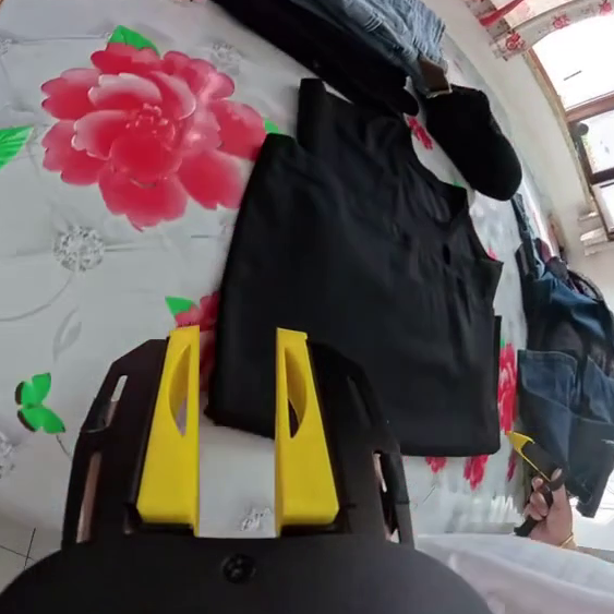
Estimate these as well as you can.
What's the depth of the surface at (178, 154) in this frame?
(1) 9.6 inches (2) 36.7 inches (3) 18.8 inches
(1)
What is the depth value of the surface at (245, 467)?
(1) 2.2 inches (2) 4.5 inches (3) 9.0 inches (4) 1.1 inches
(3)
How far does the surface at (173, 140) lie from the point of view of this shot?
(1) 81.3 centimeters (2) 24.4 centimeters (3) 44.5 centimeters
(2)
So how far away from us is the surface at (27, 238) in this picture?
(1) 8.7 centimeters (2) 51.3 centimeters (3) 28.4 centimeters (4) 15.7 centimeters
(4)
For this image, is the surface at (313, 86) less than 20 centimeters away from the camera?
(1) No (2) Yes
(1)
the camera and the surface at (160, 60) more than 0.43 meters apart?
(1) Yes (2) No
(2)
